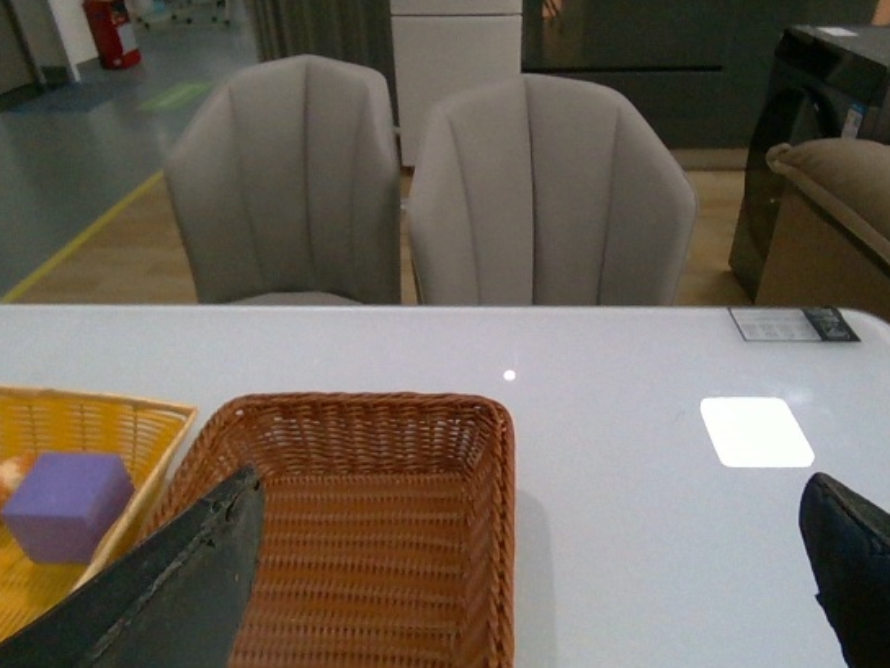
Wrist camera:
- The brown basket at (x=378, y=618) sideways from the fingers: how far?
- 76 mm left.
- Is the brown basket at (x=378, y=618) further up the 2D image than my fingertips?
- No.
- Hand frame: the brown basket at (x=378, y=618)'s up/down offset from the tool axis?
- 307 mm down.
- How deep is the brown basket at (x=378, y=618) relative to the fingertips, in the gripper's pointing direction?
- Approximately 208 mm.
